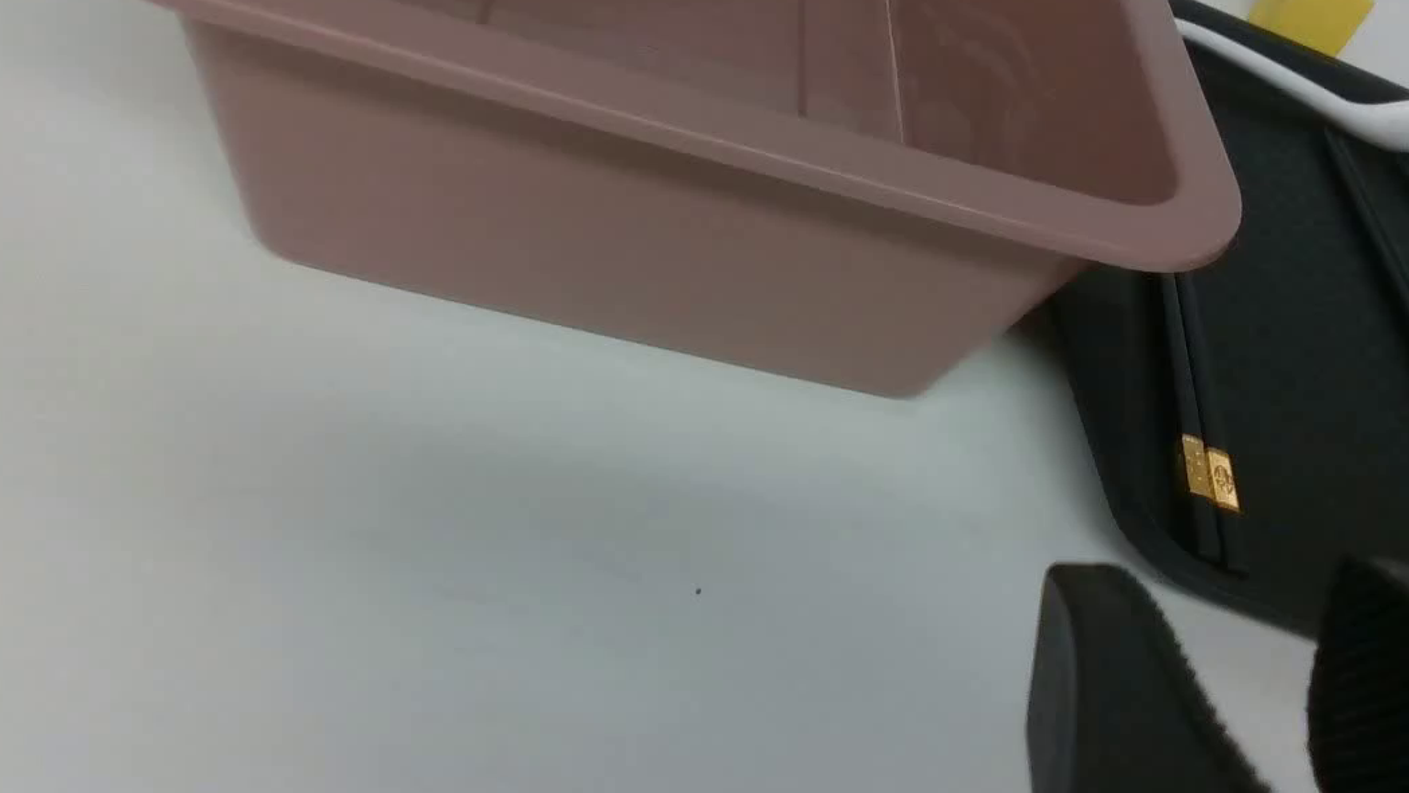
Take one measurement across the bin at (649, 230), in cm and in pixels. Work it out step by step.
Real size ~ 20.6 cm
Edges: (216, 124), (1213, 124)
Size in pixels = 1213 - 216 = 997 px
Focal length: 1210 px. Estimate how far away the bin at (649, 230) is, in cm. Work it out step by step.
Distance = focal length * real size / size in pixels = 1210 * 20.6 / 997 = 25.0 cm
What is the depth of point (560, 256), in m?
0.265
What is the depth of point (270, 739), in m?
0.205
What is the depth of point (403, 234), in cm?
26.3
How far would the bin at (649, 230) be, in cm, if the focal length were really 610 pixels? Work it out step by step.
Distance = focal length * real size / size in pixels = 610 * 20.6 / 997 = 12.6 cm
